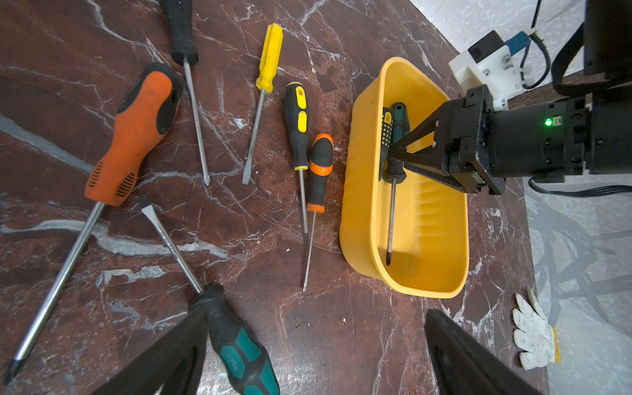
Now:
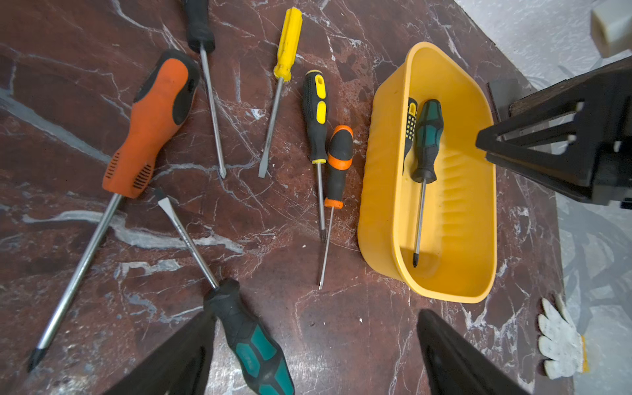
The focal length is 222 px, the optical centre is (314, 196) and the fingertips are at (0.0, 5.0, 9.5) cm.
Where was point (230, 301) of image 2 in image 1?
[215, 304]
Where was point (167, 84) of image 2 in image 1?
[150, 95]
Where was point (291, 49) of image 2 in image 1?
[272, 62]
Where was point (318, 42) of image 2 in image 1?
[299, 55]
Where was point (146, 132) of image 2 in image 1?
[129, 142]
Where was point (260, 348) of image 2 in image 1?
[245, 349]
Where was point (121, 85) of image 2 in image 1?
[104, 96]
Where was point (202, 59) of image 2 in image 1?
[186, 71]
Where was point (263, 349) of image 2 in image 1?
[248, 350]
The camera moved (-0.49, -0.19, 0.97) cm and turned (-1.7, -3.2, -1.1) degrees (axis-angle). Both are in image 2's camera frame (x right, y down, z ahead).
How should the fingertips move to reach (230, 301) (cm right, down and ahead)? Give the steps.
In image 1: (215, 304)
Lens distortion: small
Without the rotation = (215, 304) rotated by (1.7, 3.2, 1.1) degrees = (229, 292)
Disparity in y = 292 - 301 = -9 px, too small to triangulate
Depth ~ 15.4 cm
Right of the camera ~ -5.8 cm
Down from the camera ~ 6.8 cm
Offset = (right, down, depth) - fingertips = (-5.8, 6.8, 15.4) - (0.0, 5.0, 9.5) = (-5.8, 1.8, 5.9) cm
Between the fingers? no
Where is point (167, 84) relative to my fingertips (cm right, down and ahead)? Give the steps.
In image 1: (150, 95)
Lens distortion: small
Without the rotation = (150, 95) rotated by (1.7, 3.2, 1.1) degrees = (168, 88)
Disparity in y = 88 - 84 = 4 px, too small to triangulate
Depth ~ 14.5 cm
Right of the camera ~ -9.6 cm
Down from the camera ~ -6.9 cm
Offset = (right, down, depth) - fingertips = (-9.6, -6.9, 14.5) - (0.0, 5.0, 9.5) = (-9.6, -11.9, 5.0) cm
Between the fingers? no
